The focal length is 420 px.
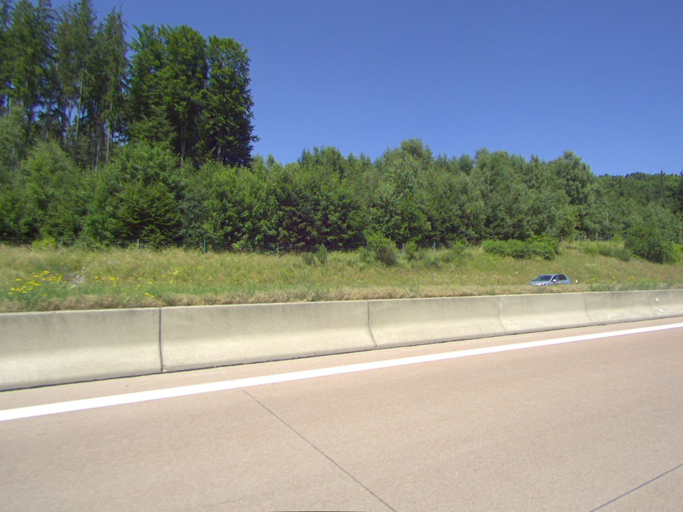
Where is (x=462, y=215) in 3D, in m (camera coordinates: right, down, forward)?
(16.74, -5.38, 59.21)

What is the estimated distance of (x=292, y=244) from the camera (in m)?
41.0

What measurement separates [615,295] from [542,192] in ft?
199

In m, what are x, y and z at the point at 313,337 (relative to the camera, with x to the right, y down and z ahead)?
(-0.47, 1.28, 6.86)

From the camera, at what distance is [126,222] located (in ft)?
112

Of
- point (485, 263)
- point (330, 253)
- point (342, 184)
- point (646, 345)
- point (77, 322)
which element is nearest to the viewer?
point (77, 322)

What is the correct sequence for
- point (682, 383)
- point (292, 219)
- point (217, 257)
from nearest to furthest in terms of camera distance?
point (682, 383) → point (217, 257) → point (292, 219)

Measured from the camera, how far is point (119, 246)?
33.5 metres

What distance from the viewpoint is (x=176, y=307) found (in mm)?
5709

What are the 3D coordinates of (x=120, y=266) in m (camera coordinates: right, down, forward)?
(-14.14, 0.61, 26.17)

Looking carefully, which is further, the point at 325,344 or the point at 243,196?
the point at 243,196

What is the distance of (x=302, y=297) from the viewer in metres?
6.99

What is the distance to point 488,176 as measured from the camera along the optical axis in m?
71.7

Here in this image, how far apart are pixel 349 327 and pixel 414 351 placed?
3.76 ft

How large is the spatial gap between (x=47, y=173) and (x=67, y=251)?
33.7ft

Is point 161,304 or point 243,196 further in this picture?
point 243,196

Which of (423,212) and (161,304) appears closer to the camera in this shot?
(161,304)

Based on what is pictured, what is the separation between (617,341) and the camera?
8.34 m

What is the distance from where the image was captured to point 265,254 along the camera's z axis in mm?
37022

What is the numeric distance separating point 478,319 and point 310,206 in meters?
37.2

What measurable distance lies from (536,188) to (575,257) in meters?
16.6

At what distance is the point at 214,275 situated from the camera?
28599mm

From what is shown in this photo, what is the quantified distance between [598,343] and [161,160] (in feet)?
126
